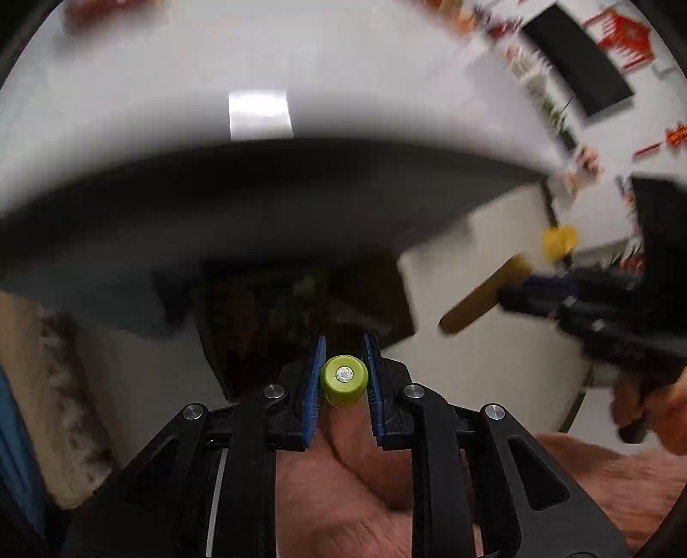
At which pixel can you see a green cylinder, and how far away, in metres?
[345, 380], 0.089 metres

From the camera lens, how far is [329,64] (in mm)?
104

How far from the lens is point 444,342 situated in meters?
0.994

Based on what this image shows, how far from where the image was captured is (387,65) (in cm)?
12.5

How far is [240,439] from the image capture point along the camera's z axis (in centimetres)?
5.7

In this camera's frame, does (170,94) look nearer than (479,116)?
Yes

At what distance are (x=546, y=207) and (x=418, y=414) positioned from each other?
2722 mm

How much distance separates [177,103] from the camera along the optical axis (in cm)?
6.9

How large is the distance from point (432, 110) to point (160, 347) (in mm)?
800

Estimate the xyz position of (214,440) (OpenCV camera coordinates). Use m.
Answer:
(-0.039, 0.049, 0.061)

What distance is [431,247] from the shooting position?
1.054m

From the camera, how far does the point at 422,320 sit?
0.972 metres

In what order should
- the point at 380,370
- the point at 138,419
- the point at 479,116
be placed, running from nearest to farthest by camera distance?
the point at 380,370 < the point at 479,116 < the point at 138,419

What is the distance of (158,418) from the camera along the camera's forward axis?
1.802 feet

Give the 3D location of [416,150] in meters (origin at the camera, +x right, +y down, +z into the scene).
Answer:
(0.040, -0.073, 0.134)

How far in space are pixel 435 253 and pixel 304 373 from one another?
104.8 cm

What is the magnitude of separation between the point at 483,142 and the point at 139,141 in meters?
0.202
